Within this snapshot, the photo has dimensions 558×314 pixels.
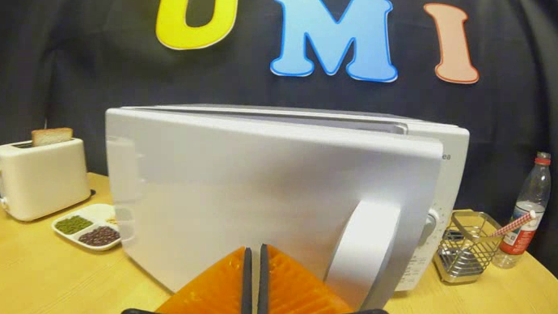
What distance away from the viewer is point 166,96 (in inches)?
27.04

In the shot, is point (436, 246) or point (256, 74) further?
point (256, 74)

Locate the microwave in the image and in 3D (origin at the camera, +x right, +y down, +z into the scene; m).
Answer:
[292, 199], at (0.007, 0.026, 0.142)

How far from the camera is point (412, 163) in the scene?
11.8cm

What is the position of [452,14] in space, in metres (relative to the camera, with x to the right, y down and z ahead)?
(0.544, -0.480, 0.561)

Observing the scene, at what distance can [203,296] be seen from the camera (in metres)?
0.09

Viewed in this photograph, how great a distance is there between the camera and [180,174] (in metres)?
0.18

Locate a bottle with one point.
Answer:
(533, 189)

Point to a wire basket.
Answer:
(466, 245)

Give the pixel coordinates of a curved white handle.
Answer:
[369,252]

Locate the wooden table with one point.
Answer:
(1,296)

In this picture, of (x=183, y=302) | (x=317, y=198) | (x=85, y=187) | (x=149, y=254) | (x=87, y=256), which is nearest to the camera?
(x=183, y=302)

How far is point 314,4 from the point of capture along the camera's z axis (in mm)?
608

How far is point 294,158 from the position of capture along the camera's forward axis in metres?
0.14

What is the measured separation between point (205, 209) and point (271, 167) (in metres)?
0.07

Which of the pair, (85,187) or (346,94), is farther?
(346,94)

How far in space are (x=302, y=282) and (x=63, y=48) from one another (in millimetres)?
1087

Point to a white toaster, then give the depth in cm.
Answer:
(40, 176), 34.8 cm

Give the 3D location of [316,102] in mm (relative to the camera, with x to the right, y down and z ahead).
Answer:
(96, -156, 647)

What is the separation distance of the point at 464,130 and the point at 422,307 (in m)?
0.24

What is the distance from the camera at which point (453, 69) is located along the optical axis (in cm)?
58.5

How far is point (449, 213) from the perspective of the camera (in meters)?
0.23

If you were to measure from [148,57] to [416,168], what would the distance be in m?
0.80
